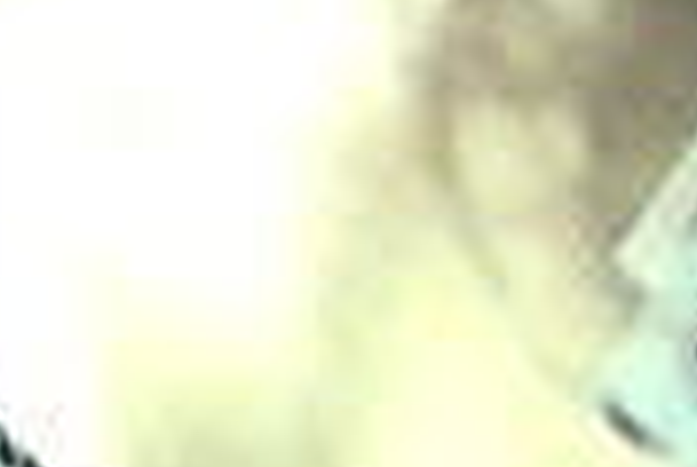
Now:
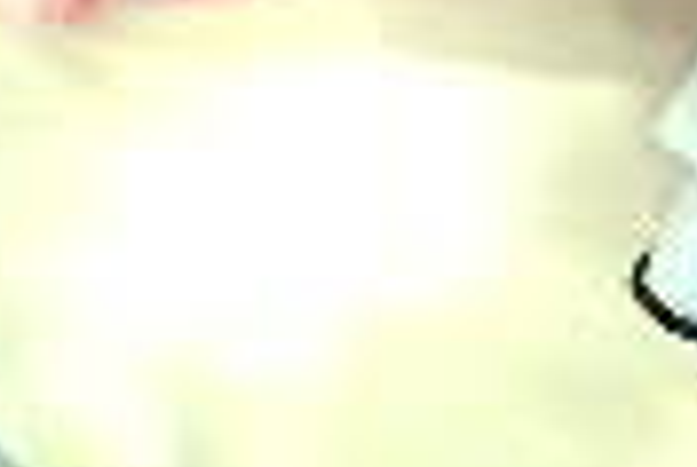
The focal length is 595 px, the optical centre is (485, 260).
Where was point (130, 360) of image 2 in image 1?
[84, 32]
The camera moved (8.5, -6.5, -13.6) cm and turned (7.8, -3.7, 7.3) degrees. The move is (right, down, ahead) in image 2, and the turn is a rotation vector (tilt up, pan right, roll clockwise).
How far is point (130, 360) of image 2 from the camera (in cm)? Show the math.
Same point in image 1: (84, 32)
Lens distortion: too large to triangulate
Depth ≈ 24.1 cm
